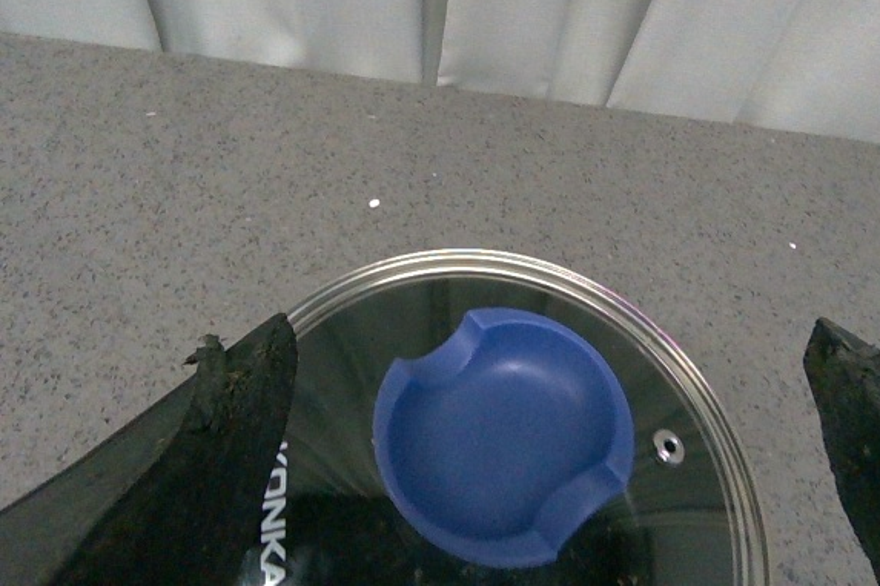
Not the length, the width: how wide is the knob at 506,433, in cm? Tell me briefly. About 5.7 centimetres, judging by the image.
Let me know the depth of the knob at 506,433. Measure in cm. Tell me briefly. About 13.9 centimetres.
